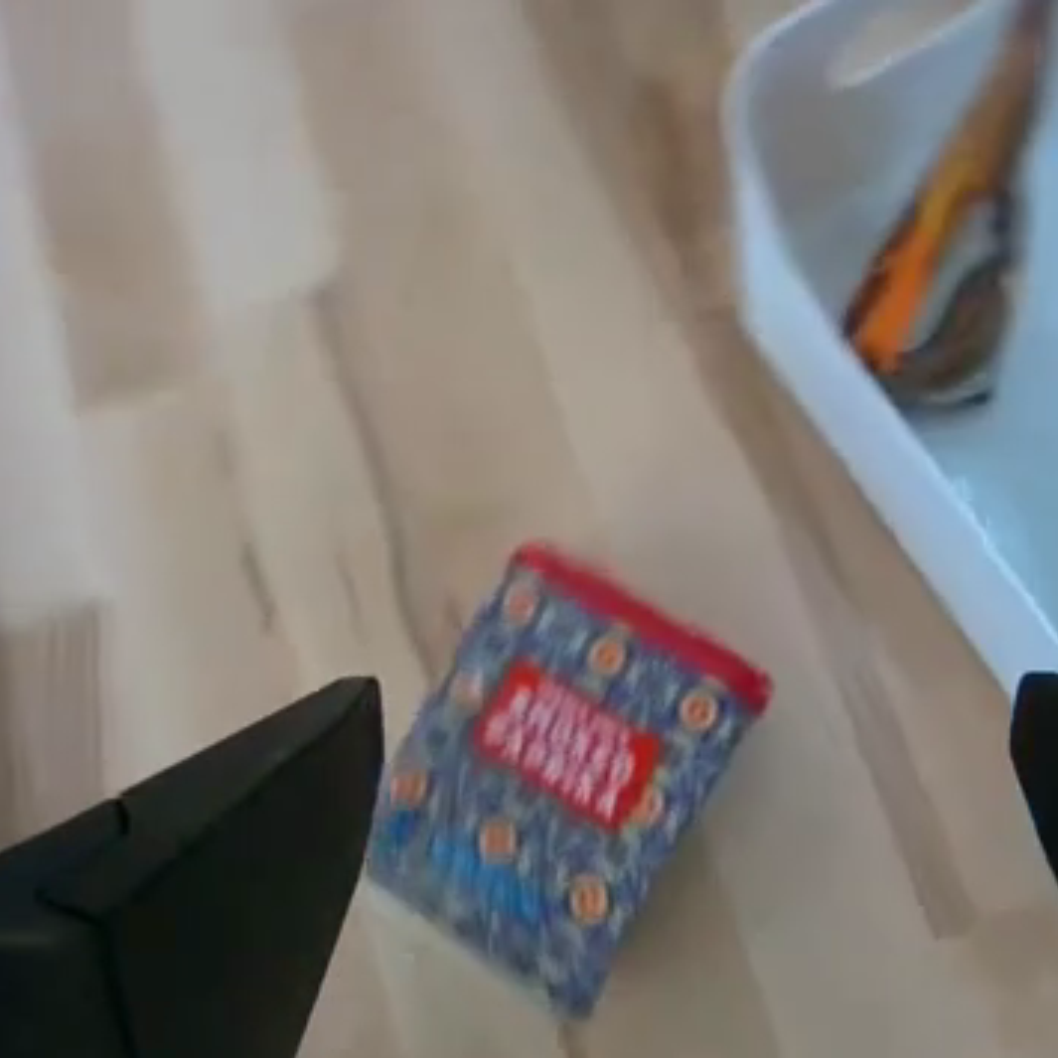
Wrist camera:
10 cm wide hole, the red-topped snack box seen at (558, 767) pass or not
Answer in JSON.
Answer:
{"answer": true}
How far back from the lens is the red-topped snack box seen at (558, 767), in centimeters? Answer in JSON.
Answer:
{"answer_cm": 20}
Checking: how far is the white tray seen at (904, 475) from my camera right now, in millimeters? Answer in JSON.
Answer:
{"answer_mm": 217}
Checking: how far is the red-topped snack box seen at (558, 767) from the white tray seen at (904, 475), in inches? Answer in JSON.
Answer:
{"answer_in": 4}
